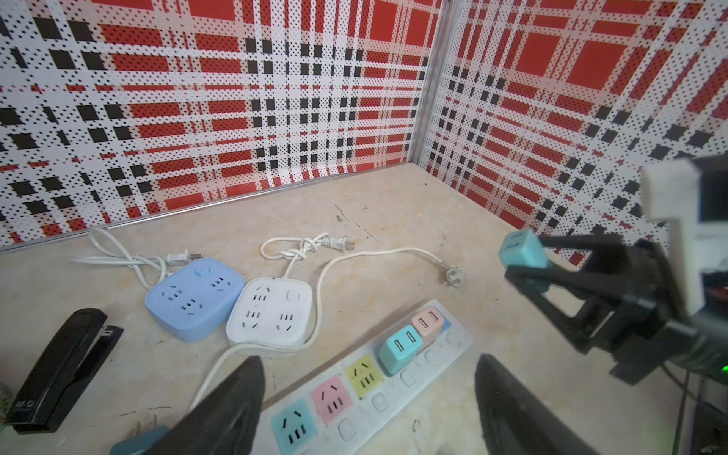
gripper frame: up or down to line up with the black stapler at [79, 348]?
down
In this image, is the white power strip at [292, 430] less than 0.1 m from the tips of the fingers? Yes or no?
no
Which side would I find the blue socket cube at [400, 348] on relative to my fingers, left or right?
right
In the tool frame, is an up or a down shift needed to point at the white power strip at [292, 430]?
down
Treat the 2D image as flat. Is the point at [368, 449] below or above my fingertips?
below
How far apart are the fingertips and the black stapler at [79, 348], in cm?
35.2 cm
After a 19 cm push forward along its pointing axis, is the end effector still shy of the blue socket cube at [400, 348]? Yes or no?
no
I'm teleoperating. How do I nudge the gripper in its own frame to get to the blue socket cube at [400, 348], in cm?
right 3.6 cm, down 14.9 cm, forward 13.1 cm
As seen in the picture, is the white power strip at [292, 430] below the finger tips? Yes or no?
yes
